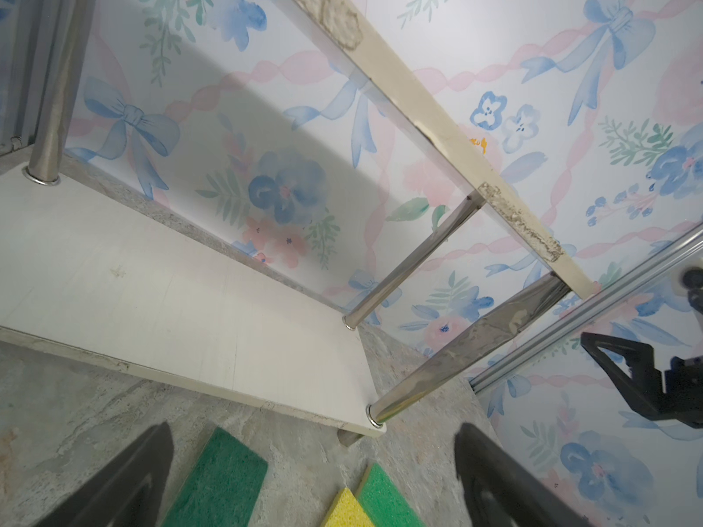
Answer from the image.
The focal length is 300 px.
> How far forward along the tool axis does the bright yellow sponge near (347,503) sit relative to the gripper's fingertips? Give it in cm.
13.6 centimeters
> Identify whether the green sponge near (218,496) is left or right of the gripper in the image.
left
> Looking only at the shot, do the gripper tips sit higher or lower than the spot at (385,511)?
higher
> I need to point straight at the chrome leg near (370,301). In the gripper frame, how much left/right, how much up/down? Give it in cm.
right: 10.1 centimeters / down: 17.4 centimeters
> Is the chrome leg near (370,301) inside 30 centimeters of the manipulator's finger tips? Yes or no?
no
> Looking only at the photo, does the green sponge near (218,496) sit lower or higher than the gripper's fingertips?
lower
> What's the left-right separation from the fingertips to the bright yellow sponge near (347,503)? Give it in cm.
right: 4.4 centimeters
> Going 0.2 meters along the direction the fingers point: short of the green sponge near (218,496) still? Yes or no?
no
